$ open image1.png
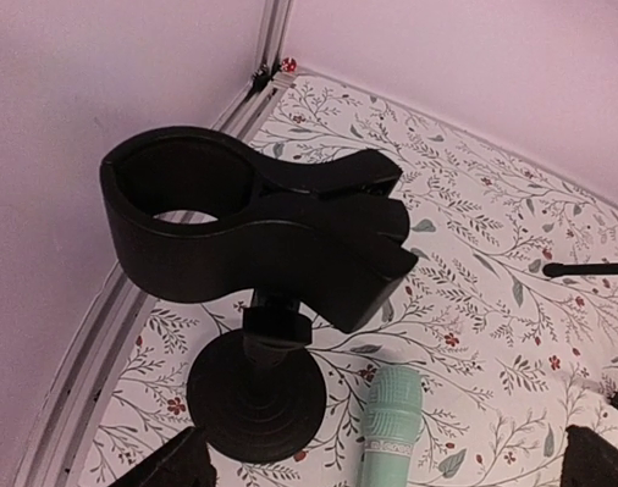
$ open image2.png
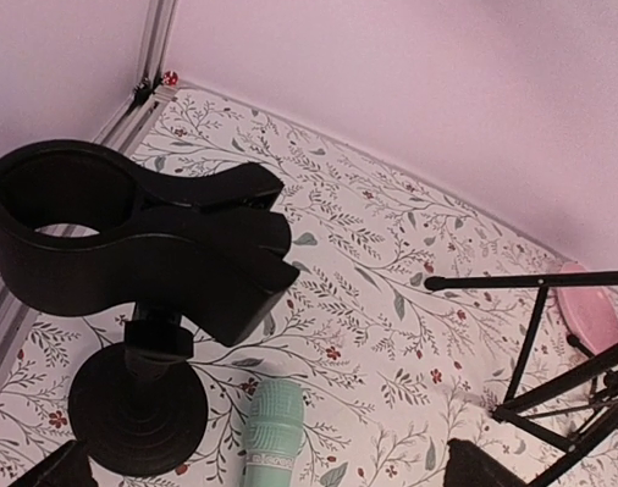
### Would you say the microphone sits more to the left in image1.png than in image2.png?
no

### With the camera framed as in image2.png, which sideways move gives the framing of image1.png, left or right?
left

